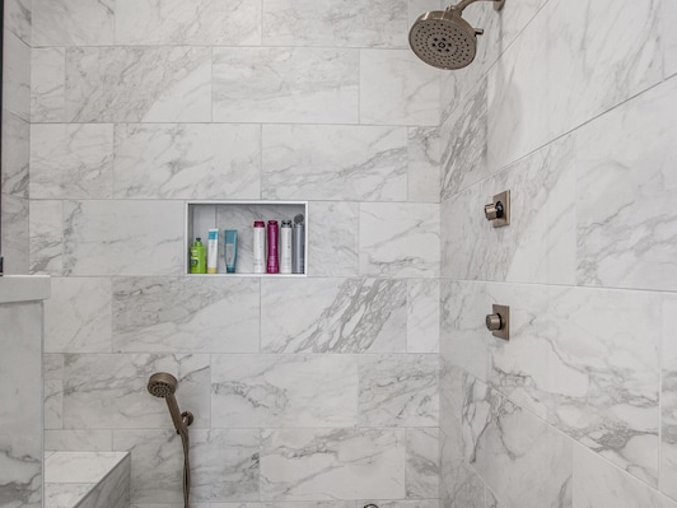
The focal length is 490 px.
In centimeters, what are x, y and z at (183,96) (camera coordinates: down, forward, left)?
(-57, 176, 56)

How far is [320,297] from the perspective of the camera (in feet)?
5.79

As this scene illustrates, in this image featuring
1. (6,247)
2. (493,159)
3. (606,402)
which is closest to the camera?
(606,402)

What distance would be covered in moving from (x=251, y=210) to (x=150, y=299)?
0.49 metres

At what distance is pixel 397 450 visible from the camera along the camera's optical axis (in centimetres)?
177

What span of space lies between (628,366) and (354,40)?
146 centimetres

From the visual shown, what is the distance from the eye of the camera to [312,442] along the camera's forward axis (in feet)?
5.74

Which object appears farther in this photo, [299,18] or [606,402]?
[299,18]

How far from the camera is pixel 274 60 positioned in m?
1.78

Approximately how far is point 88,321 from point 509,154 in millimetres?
1498

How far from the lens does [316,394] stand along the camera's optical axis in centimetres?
176

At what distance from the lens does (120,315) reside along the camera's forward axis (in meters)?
1.73

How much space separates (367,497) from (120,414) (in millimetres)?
939

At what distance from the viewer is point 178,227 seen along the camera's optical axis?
1741 millimetres

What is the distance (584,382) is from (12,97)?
6.26ft

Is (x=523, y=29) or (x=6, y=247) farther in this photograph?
(x=6, y=247)

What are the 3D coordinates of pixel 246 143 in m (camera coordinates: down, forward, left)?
(-0.40, 1.76, 0.33)

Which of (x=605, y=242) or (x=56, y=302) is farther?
(x=56, y=302)

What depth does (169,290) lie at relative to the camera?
174 cm

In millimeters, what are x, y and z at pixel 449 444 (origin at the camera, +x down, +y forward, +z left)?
(638, 1637, -371)

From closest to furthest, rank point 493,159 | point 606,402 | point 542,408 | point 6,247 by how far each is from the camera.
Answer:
point 606,402, point 542,408, point 493,159, point 6,247

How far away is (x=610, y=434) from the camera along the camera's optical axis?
0.78m

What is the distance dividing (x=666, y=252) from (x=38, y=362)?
0.87 metres
